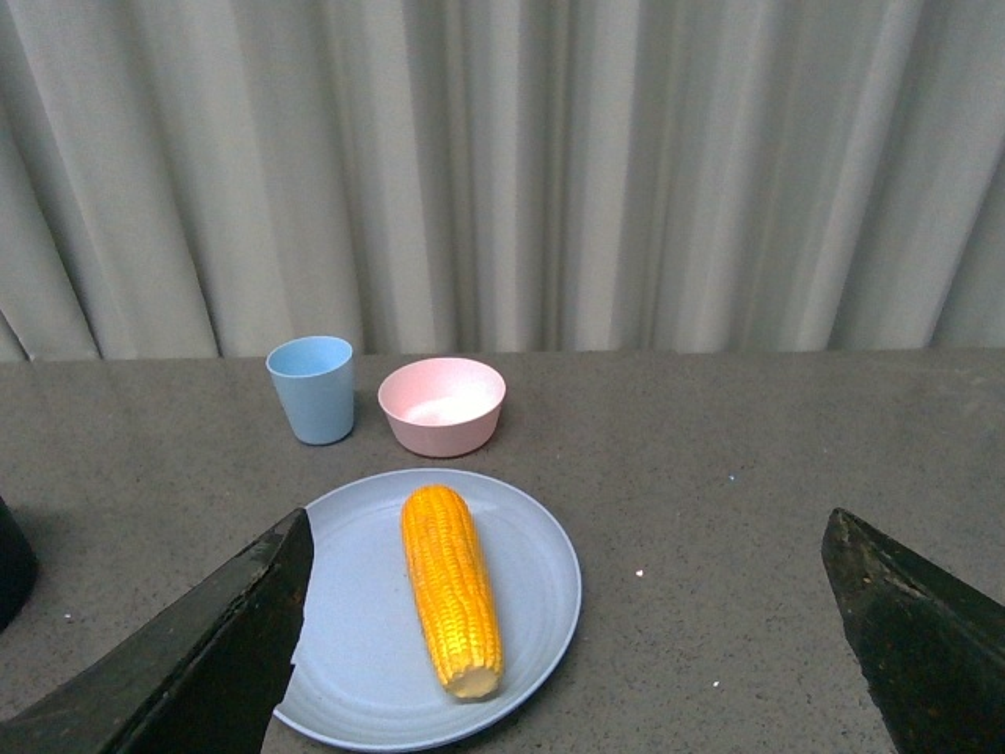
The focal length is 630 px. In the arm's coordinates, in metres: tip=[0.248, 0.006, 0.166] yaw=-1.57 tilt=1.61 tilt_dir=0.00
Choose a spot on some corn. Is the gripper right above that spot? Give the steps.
Corn: at (451, 588)
Where the gripper would land: below the picture
Gap right in the picture ≈ -0.046 m
Gap up in the picture ≈ 0.199 m
Picture right, in the arm's axes = (cos(yaw), sin(yaw)) = (cos(-1.57), sin(-1.57)) = (0.001, -1.000)
Picture up, in the arm's axes = (-sin(yaw), cos(yaw)) = (1.000, 0.001)
Move = gap right * picture right + gap up * picture up = -0.046 * (0.001, -1.000) + 0.199 * (1.000, 0.001) = (0.199, 0.046) m
Goal = tip + move = (0.248, 0.006) + (0.199, 0.046) = (0.447, 0.052) m
Length of the move = sqrt(0.199^2 + 0.046^2) = 0.204 m
Lined up (within 0.02 m)? 0.204 >= 0.02, so no
